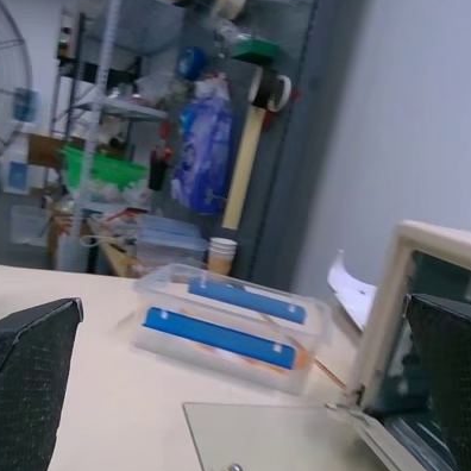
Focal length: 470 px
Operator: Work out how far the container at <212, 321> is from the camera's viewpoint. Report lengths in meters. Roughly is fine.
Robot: It's roughly 0.47 meters from the lens.
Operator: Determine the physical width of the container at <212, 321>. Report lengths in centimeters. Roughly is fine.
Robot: 18 centimeters
